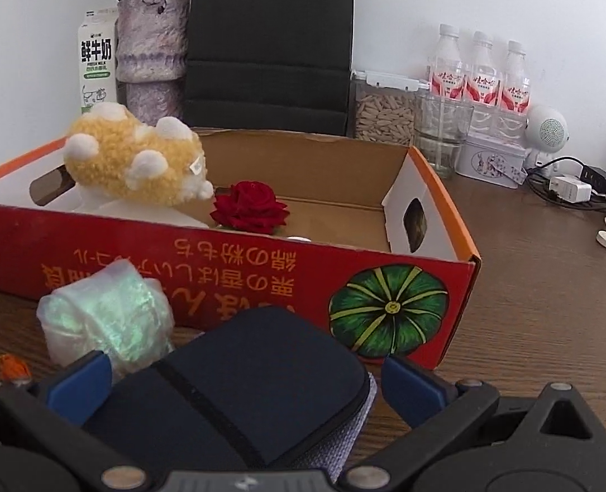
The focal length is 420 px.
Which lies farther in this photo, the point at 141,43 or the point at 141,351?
the point at 141,43

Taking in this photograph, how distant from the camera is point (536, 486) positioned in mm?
49

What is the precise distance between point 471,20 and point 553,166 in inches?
11.27

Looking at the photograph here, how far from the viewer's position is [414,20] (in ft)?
2.003

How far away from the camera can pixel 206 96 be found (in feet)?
1.994

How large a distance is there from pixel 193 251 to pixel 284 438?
10.4 cm

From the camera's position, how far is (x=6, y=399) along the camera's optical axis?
6.5cm

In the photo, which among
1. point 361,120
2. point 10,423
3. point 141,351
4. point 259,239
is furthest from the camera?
point 361,120

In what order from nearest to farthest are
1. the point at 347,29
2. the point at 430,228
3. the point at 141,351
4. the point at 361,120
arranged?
the point at 141,351
the point at 430,228
the point at 347,29
the point at 361,120

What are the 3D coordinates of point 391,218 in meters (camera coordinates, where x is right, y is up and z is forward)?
(0.080, 0.025, 0.370)

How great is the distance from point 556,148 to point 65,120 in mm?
974

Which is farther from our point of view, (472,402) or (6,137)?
(6,137)

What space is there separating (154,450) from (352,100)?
0.579m

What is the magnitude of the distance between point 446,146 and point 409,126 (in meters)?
0.076

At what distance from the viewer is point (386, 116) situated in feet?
1.937

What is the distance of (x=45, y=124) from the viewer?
2.561 ft

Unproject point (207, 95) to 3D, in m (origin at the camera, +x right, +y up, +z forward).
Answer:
(-0.144, 0.237, 0.607)

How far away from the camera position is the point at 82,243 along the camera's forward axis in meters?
0.199

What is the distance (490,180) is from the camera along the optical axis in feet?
1.886

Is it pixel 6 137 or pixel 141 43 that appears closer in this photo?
pixel 141 43

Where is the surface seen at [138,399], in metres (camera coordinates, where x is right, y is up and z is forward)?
(-0.058, -0.055, 0.134)

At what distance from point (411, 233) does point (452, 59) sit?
44.4 cm

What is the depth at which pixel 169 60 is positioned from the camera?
0.598 m
